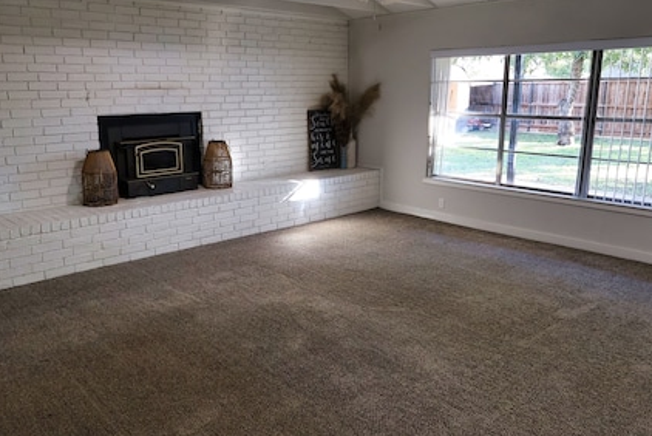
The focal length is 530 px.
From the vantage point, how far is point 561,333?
139 inches

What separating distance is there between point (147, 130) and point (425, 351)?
11.7 ft

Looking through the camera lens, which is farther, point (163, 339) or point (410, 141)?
point (410, 141)

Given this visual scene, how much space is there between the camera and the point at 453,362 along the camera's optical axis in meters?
3.14

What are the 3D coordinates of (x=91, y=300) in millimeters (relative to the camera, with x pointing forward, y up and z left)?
(3937, -626, 1780)

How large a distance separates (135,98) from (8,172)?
4.47 feet

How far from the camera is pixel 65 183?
481 centimetres

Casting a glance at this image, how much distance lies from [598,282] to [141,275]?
3781mm

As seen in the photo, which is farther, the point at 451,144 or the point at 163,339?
the point at 451,144

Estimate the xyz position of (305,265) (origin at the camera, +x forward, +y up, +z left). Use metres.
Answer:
(4.78, -0.42, 0.19)

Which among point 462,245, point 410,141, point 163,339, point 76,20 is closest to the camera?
point 163,339

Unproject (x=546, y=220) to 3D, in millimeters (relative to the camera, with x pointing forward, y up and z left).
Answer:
(5563, -16, -2227)

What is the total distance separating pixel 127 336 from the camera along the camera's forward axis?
3.38 metres

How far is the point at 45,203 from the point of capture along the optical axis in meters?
4.71

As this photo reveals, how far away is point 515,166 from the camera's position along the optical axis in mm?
5828

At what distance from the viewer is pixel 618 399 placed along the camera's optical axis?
9.25 ft

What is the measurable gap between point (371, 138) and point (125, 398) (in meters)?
4.95

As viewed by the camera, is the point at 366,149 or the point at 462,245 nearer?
the point at 462,245

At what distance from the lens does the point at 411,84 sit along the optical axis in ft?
20.8

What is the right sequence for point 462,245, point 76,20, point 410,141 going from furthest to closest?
point 410,141 > point 462,245 > point 76,20

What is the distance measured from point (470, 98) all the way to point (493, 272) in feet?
7.53

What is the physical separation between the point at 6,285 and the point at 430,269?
3.51 metres

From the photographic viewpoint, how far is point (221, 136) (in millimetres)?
5865
